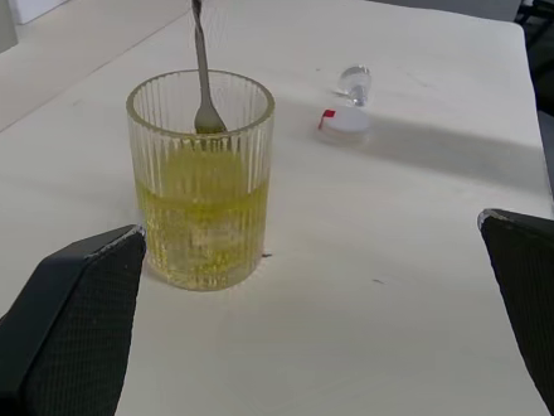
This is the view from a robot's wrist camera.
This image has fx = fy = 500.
In this image, the depth of the small bowl at pixel 203,221 is roughly 23.5 centimetres.
Between pixel 247,168 and pixel 78,274, the nearer to the camera turns out to be pixel 78,274.
In this image, the depth of pixel 220,221 is roughly 23.7 centimetres.
